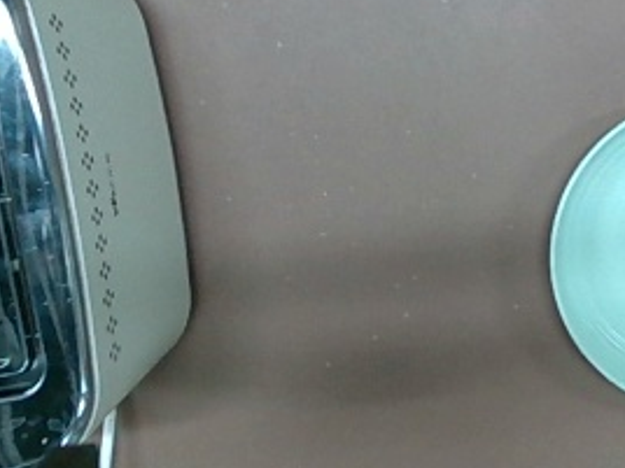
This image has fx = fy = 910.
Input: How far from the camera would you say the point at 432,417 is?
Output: 59.4cm
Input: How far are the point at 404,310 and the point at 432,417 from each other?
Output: 7.3cm
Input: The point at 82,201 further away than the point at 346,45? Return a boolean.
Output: False
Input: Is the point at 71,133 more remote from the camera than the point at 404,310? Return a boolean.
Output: False
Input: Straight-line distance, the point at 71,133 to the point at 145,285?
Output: 10.9cm
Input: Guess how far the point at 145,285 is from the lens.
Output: 50.5cm
